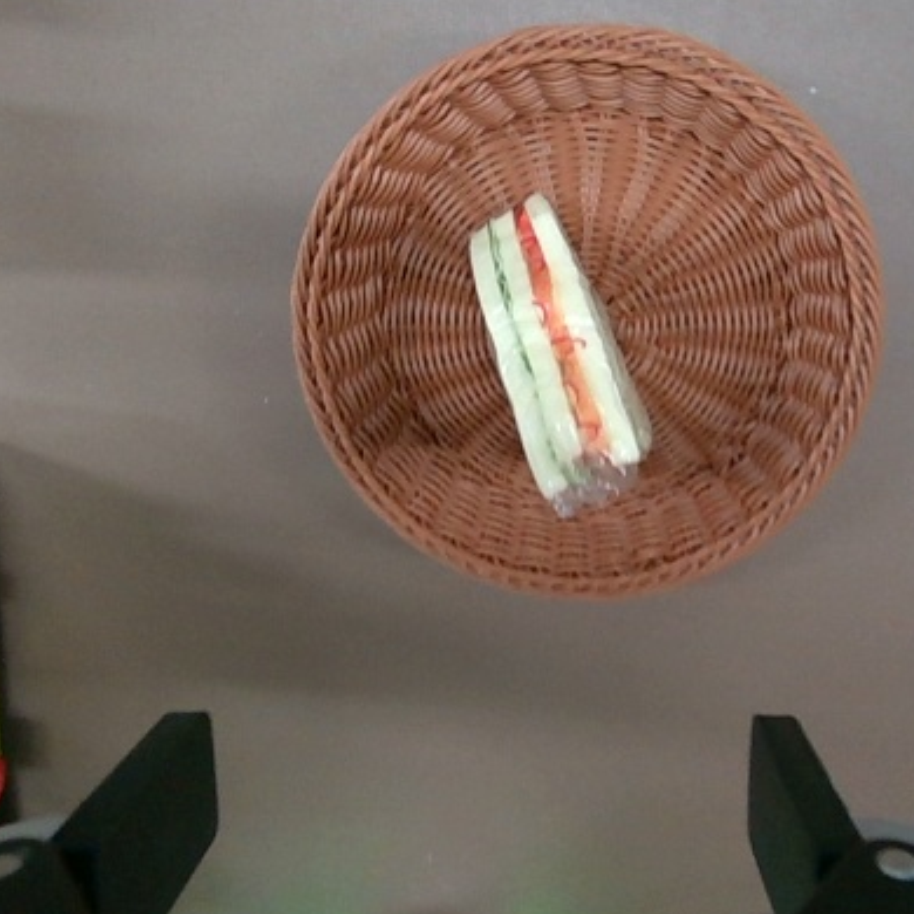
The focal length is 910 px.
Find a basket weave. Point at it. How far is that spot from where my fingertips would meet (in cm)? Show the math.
Where the fingertips would meet: pixel (489, 727), depth: about 16.3 cm
Basket weave: pixel (715, 219), depth: about 46.8 cm
Ahead = object depth - fingertip depth = 46.8 - 16.3 = 30.5 cm
Right of the fingertips: about 9.4 cm
Down from the fingertips: about -16.4 cm
Total distance = sqrt(ahead^2 + right^2 + down^2) = sqrt(30.5^2 + 9.4^2 + (-16.4)^2) = 35.9 cm
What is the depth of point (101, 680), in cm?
60.1
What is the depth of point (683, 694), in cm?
59.5
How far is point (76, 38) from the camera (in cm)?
46.0
